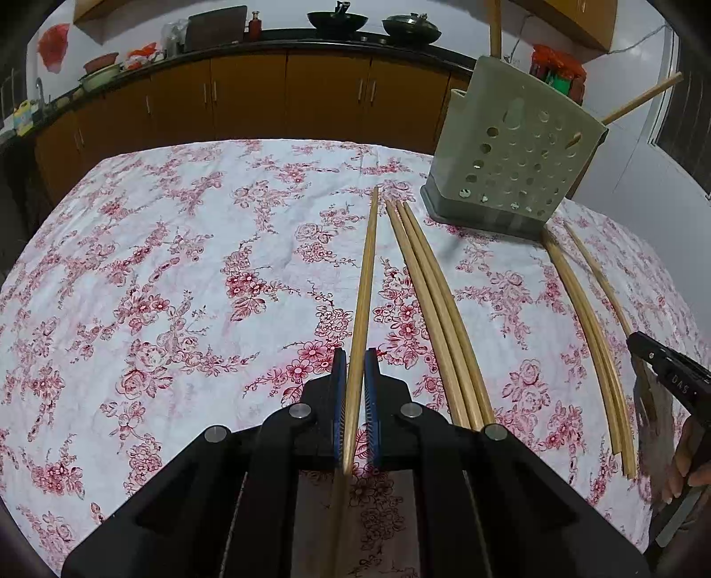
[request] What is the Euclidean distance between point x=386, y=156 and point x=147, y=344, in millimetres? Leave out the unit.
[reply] 296
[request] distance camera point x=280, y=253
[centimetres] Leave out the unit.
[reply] 17.3
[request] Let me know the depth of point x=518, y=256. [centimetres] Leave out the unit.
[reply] 21.2
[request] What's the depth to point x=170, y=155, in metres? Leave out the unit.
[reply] 0.256
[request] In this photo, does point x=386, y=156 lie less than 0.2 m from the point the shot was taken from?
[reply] No.
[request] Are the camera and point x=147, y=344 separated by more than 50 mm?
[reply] Yes.
